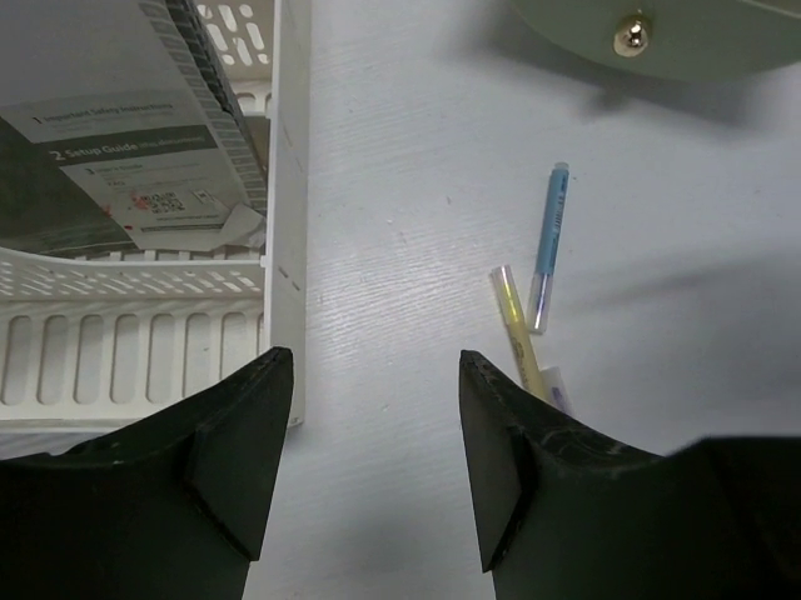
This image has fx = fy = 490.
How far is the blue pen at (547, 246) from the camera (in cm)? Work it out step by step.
True span ≈ 12.2 cm
Opposite edges: (534, 333), (560, 162)
Span in pixels = √((560 − 534)² + (333 − 162)²) = 173 px
Distance = focal length × true span ÷ span in pixels = 490 × 12.2 ÷ 173 = 34.6 cm
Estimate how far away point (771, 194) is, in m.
0.343
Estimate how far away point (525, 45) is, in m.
0.364
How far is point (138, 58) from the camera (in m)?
0.188
